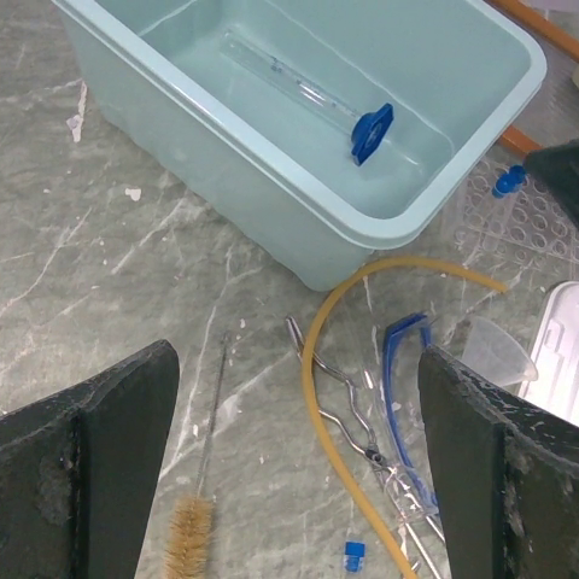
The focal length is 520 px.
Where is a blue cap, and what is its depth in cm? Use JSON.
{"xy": [374, 121], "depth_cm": 42.5}
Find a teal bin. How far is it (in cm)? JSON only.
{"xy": [434, 57], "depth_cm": 39.5}
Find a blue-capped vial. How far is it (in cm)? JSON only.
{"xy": [352, 548], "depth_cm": 33.6}
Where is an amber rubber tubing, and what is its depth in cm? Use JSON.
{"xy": [396, 262], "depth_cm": 42.9}
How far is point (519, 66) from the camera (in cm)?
35.4
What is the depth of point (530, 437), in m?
0.08
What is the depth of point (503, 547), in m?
0.08
